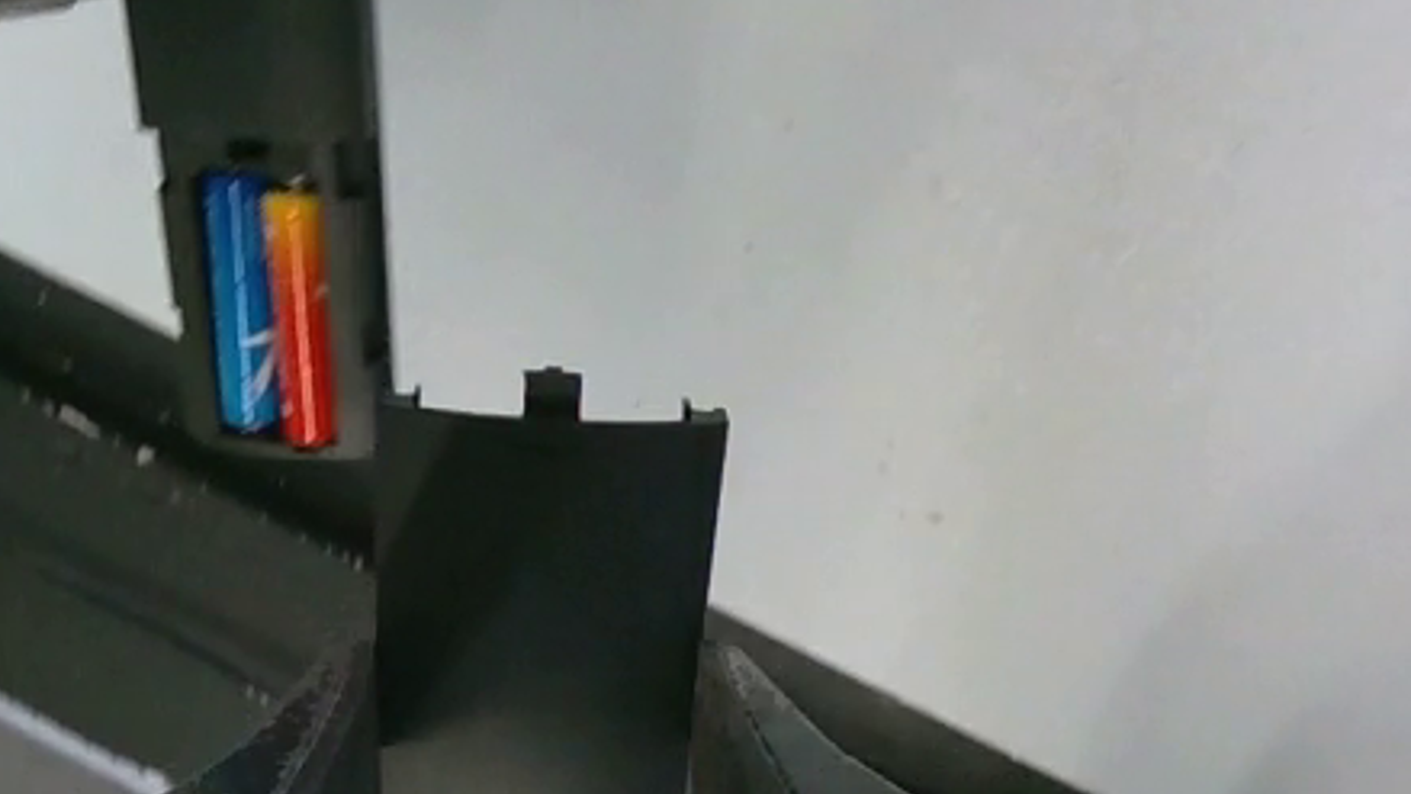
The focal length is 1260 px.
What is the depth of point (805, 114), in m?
0.321
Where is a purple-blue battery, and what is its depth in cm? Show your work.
Pixel: (233, 223)
Edge pixels: (231, 171), (247, 431)
Apparent size = sqrt((247 - 231)^2 + (431 - 171)^2) = 260 px
True size ≈ 4.4 cm
Distance = focal length * true size / apparent size = 1260 * 4.4 / 260 = 21.3 cm
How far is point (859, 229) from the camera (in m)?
0.328
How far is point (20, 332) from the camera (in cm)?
41.1
